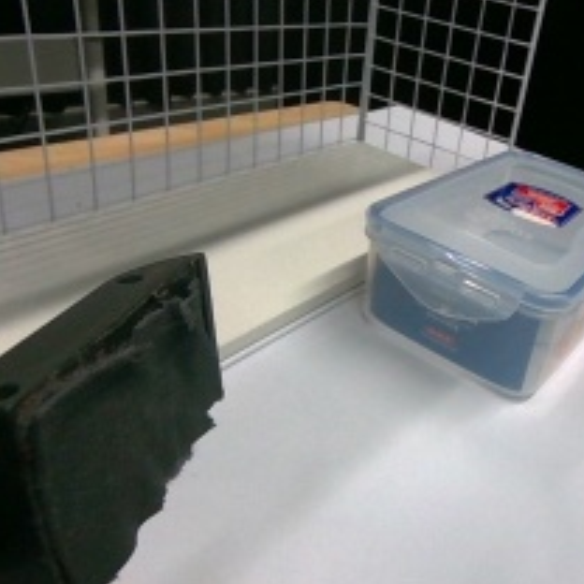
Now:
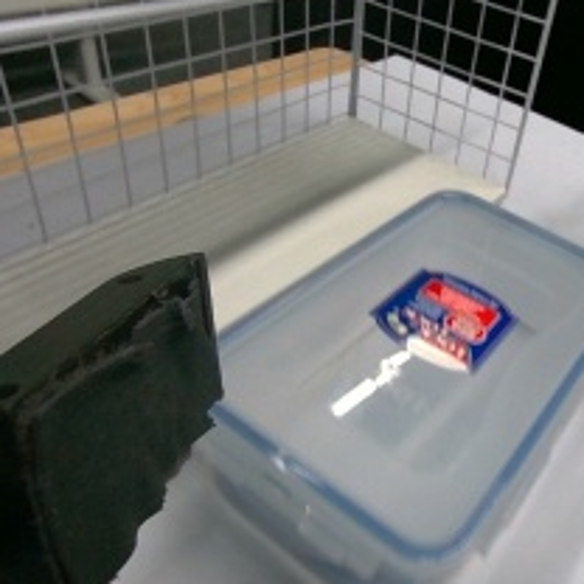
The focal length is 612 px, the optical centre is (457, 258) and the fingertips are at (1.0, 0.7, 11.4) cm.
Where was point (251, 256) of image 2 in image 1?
[276, 228]
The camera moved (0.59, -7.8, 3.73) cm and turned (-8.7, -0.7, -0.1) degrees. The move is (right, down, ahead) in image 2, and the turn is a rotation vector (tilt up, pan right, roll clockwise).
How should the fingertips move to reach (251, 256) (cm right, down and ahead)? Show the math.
Match in image 1: (276, 228)
Lens distortion: small
With the camera's turn undone = (276, 228) rotated by (8.7, 0.7, 0.1) degrees = (281, 133)
Shift in y = 133 - 256 = -123 px
Pixels from centre = 133 - 258 = -125 px
Depth = (focal length * move down - pixels from centre * move ahead) / shift = (612 * (-7.8) - (-125) * 3.73) / (-123) = (-4773.6 - (-466.25)) / (-123) = -4307.35 / (-123) = 35.0 cm
Right of the camera = (x - centre x) * depth / focal length = (251 - 457) * 35.0 / 612 = -11.8 cm
Down from the camera = (y - centre y) * depth / focal length = (256 - 258) * 35.0 / 612 = -0.1 cm
From the fingertips = (right, down, depth) - fingertips = (-11.8, -0.1, 35.0) - (1.0, 0.7, 11.4) = (-12.8, -0.8, 23.6) cm
Is that point where the fingertips would close? no
